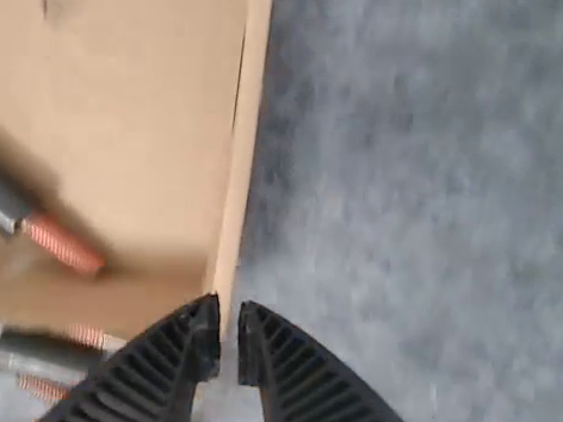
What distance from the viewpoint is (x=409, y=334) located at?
0.199 meters

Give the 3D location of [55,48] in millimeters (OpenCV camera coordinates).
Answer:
(-80, -58, 192)

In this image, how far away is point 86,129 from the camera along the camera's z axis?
19.6 cm

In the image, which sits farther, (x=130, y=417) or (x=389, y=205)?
(x=389, y=205)

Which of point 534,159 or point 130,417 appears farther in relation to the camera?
point 534,159

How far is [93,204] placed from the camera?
20.0 cm

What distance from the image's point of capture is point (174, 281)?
0.197m

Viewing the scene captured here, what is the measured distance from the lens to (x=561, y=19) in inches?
7.31

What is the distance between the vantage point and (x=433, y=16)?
187 mm

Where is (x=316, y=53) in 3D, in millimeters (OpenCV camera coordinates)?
(12, -55, 189)

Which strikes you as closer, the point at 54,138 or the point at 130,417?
the point at 130,417

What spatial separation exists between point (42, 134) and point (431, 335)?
16.0 centimetres

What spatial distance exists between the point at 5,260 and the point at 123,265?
43 mm

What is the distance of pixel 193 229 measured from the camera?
0.201m

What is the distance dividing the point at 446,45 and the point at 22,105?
152mm

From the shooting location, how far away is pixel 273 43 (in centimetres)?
18.4

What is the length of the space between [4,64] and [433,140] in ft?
0.509

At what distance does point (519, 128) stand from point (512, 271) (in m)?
0.052

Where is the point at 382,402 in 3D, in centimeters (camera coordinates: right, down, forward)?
(1.8, 3.4, 9.6)

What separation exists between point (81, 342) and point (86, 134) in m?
0.079

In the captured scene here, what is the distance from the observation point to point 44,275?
7.54 inches
